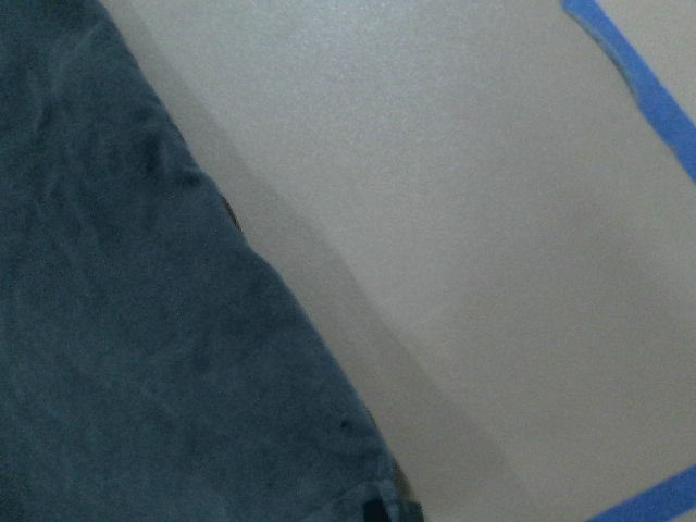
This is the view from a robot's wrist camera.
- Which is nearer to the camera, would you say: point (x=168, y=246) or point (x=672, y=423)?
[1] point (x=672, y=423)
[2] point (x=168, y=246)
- 1
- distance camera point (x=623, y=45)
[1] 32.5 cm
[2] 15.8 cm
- 2
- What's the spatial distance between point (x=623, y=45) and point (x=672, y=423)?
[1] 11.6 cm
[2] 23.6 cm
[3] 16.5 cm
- 1
